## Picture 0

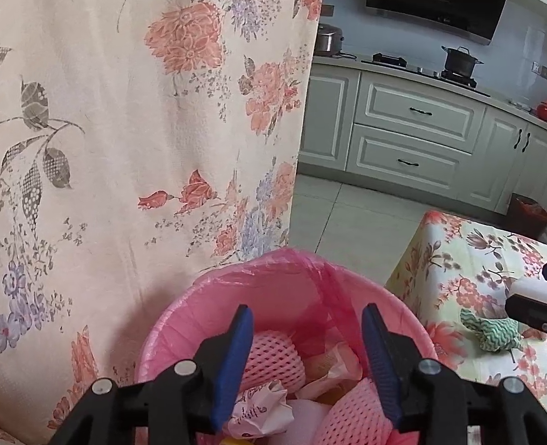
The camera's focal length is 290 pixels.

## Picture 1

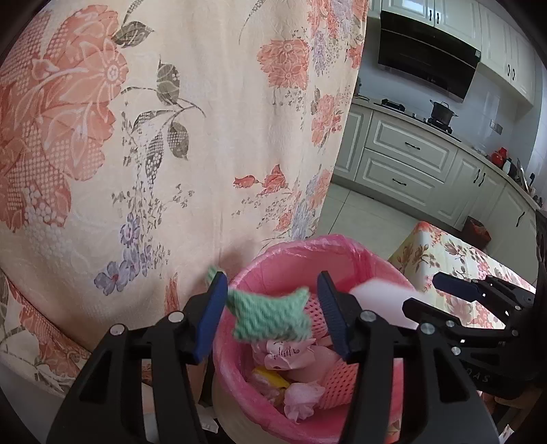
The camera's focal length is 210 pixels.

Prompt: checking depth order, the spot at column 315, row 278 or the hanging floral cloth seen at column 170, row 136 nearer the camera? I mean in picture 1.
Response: the hanging floral cloth seen at column 170, row 136

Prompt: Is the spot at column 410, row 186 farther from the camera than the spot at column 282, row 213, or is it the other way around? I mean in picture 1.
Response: the spot at column 410, row 186

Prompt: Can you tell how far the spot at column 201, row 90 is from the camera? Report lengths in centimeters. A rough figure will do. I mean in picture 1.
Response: around 13cm

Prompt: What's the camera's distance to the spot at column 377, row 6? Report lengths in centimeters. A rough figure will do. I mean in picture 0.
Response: around 148cm

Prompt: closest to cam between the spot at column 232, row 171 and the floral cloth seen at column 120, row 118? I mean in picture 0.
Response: the floral cloth seen at column 120, row 118

